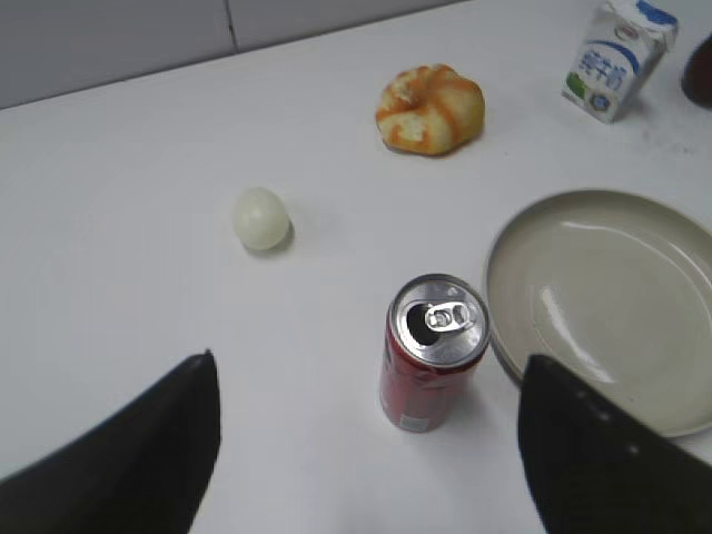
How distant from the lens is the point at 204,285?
46.4 cm

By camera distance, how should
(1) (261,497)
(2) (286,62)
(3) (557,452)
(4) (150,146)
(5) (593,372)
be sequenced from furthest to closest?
(2) (286,62) > (4) (150,146) > (5) (593,372) > (1) (261,497) > (3) (557,452)

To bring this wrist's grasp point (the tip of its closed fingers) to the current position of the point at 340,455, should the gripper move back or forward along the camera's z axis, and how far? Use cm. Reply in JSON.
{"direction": "forward", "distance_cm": 27.3}

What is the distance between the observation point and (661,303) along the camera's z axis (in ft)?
1.450

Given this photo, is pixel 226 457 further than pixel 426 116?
No

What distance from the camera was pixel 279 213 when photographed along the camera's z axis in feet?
1.483

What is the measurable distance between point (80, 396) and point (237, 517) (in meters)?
0.152

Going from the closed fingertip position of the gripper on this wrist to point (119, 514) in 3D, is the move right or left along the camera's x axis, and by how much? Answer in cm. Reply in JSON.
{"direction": "left", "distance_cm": 3.4}

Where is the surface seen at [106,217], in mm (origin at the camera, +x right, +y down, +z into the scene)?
(-230, -30, 500)

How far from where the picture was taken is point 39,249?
483 millimetres

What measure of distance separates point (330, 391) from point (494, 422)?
12.3cm

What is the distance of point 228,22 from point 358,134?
19.2 centimetres

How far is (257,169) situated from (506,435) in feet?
1.058

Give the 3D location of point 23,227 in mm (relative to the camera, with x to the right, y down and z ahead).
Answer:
(-301, -21, 495)

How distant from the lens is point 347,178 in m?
0.521

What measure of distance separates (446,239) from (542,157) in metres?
0.138

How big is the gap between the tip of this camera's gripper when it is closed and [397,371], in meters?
0.189

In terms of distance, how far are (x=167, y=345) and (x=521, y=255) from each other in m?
0.301

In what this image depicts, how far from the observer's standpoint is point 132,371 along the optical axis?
42.6 cm

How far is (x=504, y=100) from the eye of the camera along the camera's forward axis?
57.4cm

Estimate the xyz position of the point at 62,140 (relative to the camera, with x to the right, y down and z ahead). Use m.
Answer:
(-0.295, -0.109, 0.548)

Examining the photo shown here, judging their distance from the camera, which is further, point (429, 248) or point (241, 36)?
point (241, 36)

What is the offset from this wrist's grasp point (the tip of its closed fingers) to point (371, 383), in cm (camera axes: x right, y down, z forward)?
(0.7, 7.0, 30.0)

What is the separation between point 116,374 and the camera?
42.5cm

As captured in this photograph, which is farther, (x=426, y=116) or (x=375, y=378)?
(x=426, y=116)

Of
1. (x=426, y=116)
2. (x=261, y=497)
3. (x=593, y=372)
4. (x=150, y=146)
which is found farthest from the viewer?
(x=150, y=146)

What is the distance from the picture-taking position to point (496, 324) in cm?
42.1
